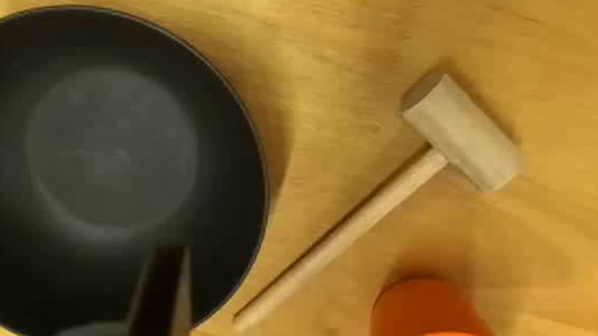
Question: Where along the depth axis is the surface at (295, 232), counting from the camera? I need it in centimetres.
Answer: That's 46.0 centimetres.

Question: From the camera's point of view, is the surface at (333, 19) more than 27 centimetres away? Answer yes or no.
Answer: Yes.

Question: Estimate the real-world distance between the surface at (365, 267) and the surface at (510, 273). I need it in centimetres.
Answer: Somewhere around 8.0 centimetres.

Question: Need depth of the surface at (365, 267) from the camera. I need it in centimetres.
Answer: I'd say 46.6 centimetres.

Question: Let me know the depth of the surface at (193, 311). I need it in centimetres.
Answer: I'd say 40.9 centimetres.

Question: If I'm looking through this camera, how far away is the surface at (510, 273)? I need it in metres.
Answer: I'd estimate 0.466 metres.

